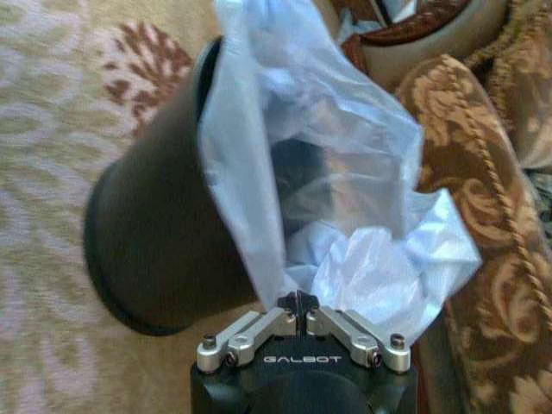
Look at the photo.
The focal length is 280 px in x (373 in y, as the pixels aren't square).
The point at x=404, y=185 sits 300 mm from the camera.
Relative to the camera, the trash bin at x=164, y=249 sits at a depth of 276 mm.
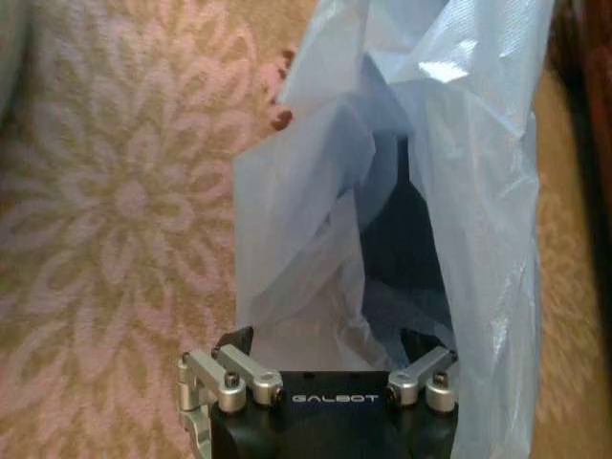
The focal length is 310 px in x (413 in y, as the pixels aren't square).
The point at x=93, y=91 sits 410 mm from the camera.
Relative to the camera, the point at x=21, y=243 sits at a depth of 353 mm.
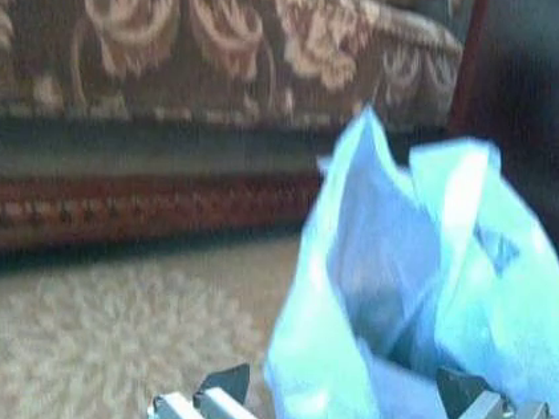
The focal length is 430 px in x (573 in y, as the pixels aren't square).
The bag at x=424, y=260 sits 343 mm from the camera.
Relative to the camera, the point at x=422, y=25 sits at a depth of 1072 mm.
